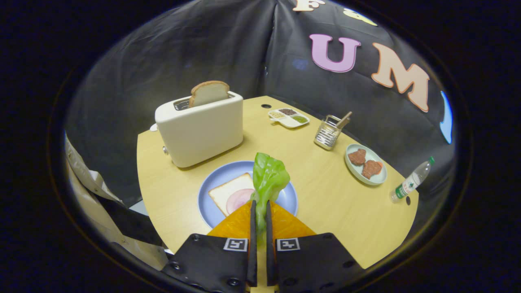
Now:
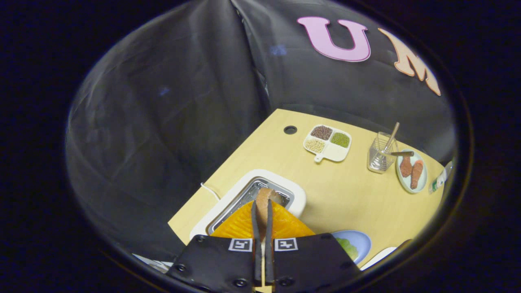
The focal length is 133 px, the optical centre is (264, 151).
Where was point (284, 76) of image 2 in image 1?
[282, 74]
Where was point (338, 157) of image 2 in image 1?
[290, 125]
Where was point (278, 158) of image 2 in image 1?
[245, 116]
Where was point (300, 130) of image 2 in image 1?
[273, 108]
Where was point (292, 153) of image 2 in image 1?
[256, 116]
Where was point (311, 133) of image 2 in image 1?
[279, 110]
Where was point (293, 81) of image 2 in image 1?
[287, 79]
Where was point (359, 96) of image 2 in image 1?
[333, 99]
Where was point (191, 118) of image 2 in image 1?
[202, 78]
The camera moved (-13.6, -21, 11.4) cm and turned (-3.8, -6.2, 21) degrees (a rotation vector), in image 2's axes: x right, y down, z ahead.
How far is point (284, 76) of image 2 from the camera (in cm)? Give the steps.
Same point in image 1: (282, 74)
Lens distortion: too large to triangulate
Depth by eye ≈ 58.1 cm
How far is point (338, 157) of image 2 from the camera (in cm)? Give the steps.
Same point in image 1: (290, 125)
Lens distortion: too large to triangulate
Depth by eye ≈ 37.6 cm
